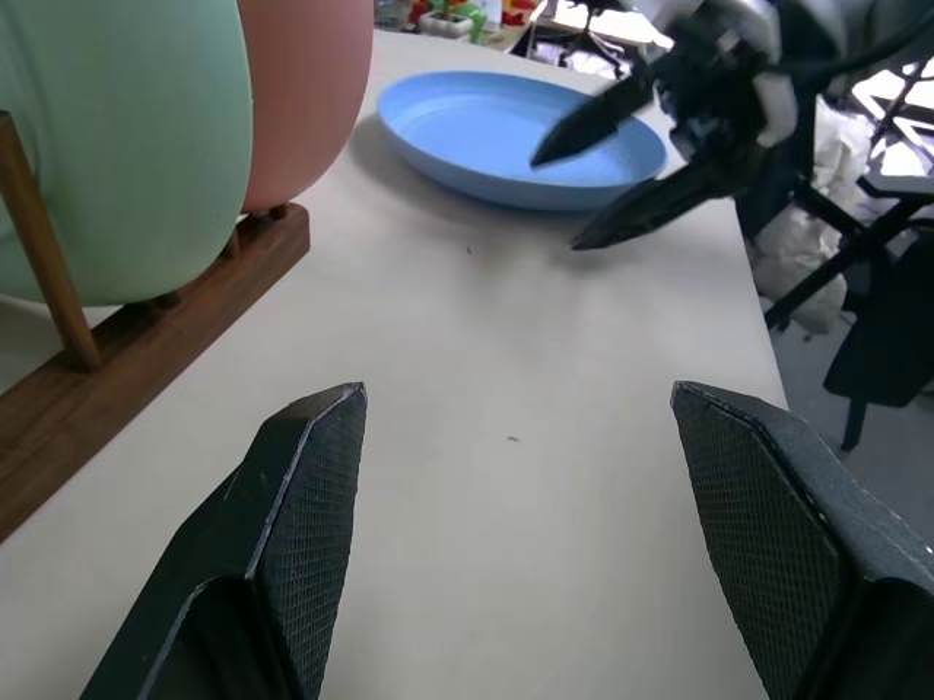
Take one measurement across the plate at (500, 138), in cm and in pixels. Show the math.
Actual span ≈ 18.4 cm
Opposite edges: (379, 114), (660, 170)
Span in the image = √((660 − 379)² + (170 − 114)²) = 287 px
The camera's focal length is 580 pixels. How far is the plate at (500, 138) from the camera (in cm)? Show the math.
Depth = focal length × actual span / span in the image = 580 × 18.4 / 287 = 37.2 cm
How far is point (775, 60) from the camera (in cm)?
25.3
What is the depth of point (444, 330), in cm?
24.7
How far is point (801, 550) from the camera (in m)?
0.06
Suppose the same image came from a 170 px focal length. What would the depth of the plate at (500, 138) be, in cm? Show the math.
Depth = focal length × actual span / span in the image = 170 × 18.4 / 287 = 10.9 cm
